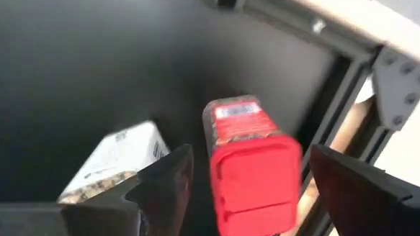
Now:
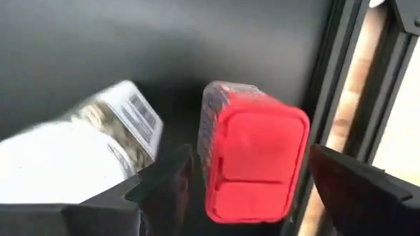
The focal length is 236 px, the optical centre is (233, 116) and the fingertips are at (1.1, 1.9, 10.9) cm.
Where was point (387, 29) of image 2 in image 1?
[369, 117]
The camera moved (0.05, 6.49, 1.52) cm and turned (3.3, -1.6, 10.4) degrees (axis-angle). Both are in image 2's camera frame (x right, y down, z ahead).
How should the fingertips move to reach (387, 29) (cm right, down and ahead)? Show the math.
Match in image 1: (369, 117)
Lens distortion: small
Corrected for the turn = (369, 117) rotated by (-3.3, 1.6, -10.4) degrees = (377, 105)
Shift in y = 105 − 29 = 76 px
Pixels from centre = 105 − 116 = -11 px
Depth = (focal length × move down − pixels from centre × move ahead) / shift = (236 × 6.49 − (-11) × 1.52) / 76 = (1531.64 − (-16.72)) / 76 = 1548.36 / 76 = 20.4 cm
Right of the camera ≈ 13.5 cm
Down from the camera ≈ -7.7 cm
From the fingertips = (right, down, depth) − fingertips = (13.5, -7.7, 20.4) − (1.1, 1.9, 10.9) = (12.4, -9.6, 9.5) cm
Between the fingers? no
